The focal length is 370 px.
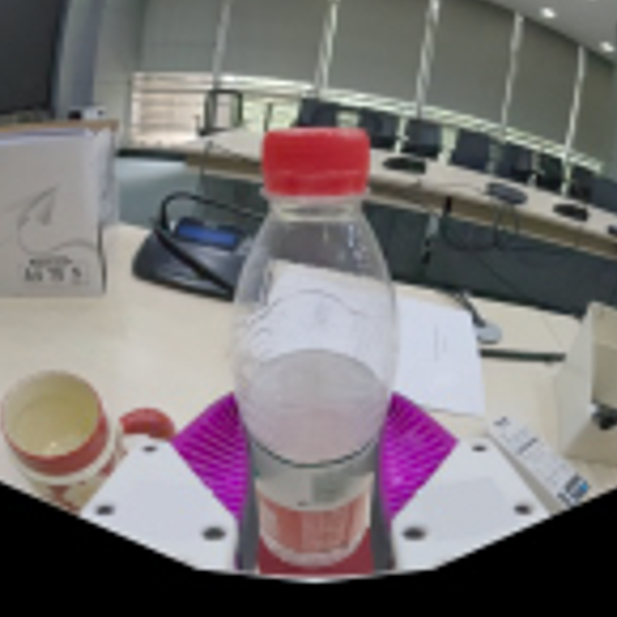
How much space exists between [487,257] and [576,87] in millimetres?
4791

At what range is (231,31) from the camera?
3.708 meters

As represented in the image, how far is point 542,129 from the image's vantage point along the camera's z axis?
4205 millimetres

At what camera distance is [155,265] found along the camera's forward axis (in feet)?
1.700

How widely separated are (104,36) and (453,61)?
4494 mm

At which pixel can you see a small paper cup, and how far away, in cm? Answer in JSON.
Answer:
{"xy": [53, 427], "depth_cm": 22.2}

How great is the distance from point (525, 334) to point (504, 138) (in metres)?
5.131

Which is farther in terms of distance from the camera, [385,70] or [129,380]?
[385,70]

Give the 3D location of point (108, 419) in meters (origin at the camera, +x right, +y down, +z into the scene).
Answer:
(-0.131, 0.078, 0.213)

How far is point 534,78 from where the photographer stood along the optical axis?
381.9 cm

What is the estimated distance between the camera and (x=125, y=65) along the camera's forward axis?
3.551m

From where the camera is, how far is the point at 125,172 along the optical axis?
3644 mm

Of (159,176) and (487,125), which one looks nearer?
(159,176)

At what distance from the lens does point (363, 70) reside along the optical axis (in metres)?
4.005

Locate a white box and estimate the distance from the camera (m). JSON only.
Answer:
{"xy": [14, 210], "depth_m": 0.342}

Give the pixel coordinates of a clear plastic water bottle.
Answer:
(312,325)

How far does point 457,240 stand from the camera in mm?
1733

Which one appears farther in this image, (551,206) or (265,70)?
(265,70)

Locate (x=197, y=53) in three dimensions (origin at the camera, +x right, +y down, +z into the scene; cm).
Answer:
(-148.7, -323.0, 382.4)

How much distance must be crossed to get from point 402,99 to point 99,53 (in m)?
3.892
